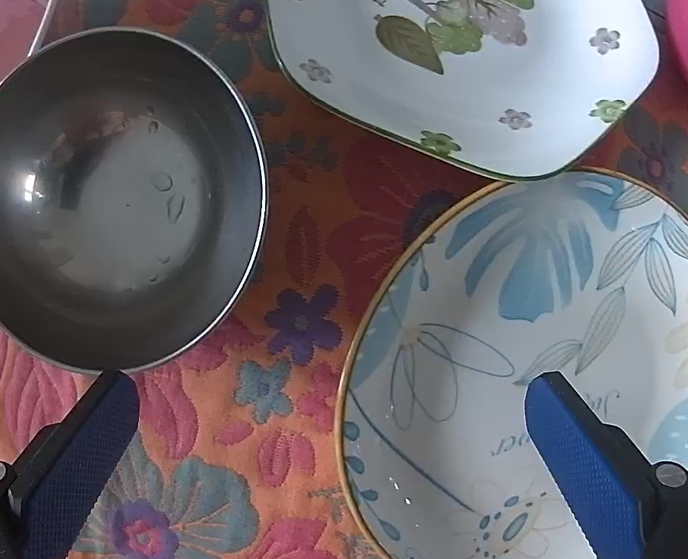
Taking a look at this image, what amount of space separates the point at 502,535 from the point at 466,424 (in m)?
0.08

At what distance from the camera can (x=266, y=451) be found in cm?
24.5

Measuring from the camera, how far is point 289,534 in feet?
0.80

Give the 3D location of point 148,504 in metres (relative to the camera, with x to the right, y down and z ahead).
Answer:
(-0.118, 0.142, 0.244)

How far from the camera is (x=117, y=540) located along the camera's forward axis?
0.799ft

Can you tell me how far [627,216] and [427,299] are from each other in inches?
4.86

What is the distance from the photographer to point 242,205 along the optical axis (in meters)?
0.20

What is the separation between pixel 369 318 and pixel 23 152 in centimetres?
18.8

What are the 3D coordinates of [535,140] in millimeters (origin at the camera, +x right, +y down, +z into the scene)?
(98, -69, 214)

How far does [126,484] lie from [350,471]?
0.14 meters

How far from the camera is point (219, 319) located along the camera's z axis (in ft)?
0.58

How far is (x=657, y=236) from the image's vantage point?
0.723ft

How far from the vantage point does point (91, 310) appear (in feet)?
0.64

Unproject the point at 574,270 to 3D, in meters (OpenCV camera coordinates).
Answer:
(0.127, -0.003, 0.234)

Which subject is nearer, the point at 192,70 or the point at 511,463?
the point at 192,70

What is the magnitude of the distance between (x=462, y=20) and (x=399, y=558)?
30.2 centimetres

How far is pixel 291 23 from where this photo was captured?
210 millimetres

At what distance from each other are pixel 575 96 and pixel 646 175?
0.07 metres

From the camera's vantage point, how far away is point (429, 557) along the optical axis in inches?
8.55

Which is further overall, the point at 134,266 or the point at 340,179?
the point at 340,179

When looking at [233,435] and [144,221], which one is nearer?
[144,221]
